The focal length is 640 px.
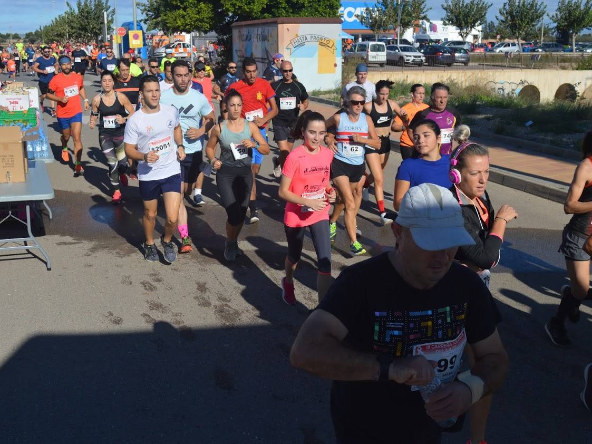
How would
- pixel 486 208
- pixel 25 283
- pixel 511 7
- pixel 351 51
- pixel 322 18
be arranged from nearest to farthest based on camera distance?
pixel 486 208 < pixel 25 283 < pixel 322 18 < pixel 351 51 < pixel 511 7

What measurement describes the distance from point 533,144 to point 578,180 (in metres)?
10.7

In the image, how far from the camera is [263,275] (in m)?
7.05

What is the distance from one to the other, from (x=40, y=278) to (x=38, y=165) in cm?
226

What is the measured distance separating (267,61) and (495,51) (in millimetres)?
38516

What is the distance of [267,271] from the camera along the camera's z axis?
23.6 feet

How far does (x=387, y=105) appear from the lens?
31.4 ft

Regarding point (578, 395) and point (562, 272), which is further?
point (562, 272)

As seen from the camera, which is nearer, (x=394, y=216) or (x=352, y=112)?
(x=394, y=216)

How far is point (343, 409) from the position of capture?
2.57 m

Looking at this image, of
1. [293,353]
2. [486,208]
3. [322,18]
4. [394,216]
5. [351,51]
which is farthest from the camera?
[351,51]

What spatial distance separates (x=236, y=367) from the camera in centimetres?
491

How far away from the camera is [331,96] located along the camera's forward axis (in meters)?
26.7

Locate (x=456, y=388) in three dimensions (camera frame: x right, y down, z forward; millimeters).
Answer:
(578, 598, 2320)

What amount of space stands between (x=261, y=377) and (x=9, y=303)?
112 inches

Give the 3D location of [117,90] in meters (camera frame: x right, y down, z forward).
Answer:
(-3.01, -2.21, 10.76)

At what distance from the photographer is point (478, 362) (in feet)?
8.51

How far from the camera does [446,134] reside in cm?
870

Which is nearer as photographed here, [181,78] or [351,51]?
[181,78]

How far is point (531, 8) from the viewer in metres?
62.9

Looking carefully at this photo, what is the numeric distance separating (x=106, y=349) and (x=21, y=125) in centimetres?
620

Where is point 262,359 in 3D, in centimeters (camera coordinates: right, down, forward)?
(-27, 108, 506)

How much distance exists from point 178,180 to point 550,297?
4.13 m
